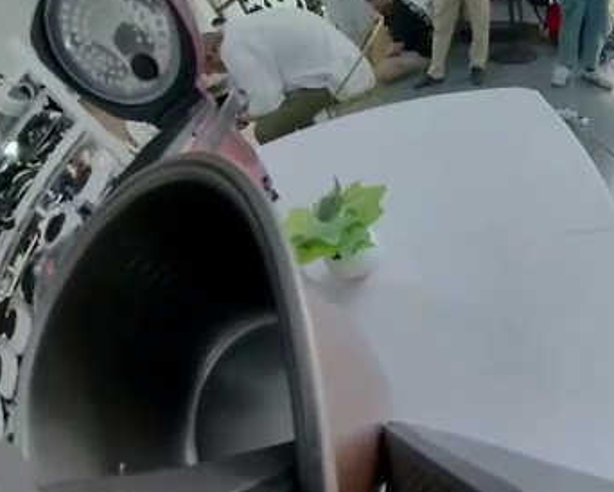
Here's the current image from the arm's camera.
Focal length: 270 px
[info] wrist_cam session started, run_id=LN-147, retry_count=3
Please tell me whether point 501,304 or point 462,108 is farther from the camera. Point 462,108
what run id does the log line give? the run id is LN-147.
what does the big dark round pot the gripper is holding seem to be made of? metal, with a dark coating inside
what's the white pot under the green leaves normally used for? it's normally used for holding a plant.
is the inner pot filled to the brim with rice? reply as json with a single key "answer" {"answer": "no"}
